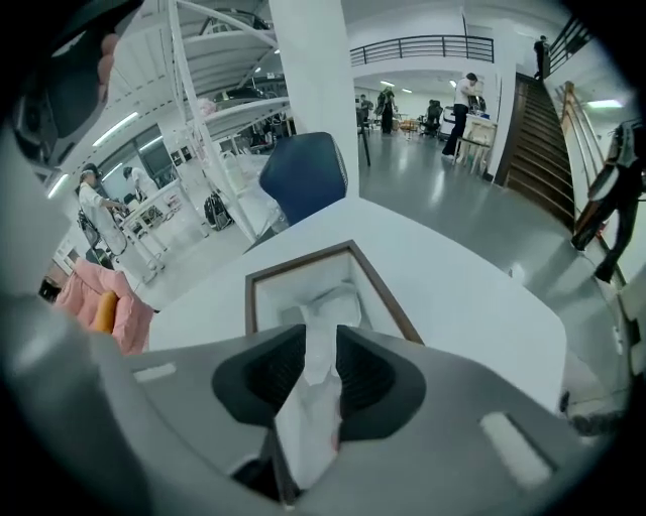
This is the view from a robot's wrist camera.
**Question:** From the camera's point of view, which is nearer: point column 285, row 182 or point column 309, row 133?
**Answer:** Point column 309, row 133.

**Question:** Work out how far point column 345, row 137 is from point column 224, row 207. Give it in millimetres.
**Answer:** About 1758mm.

**Question:** Point column 280, row 169 and point column 445, row 153: which one is nearer to the camera?
**Answer:** Point column 280, row 169.

**Question:** What's the distance to point column 224, row 207 from the camera position, in millimetres?
**Answer:** About 1757mm.

**Question:** I want the one farther from the camera, point column 345, row 137 or point column 462, row 286.
**Answer:** Point column 345, row 137.

**Question:** Checking: how far is point column 285, row 182 from point column 280, row 169, in millimetres?
**Answer:** About 71mm.

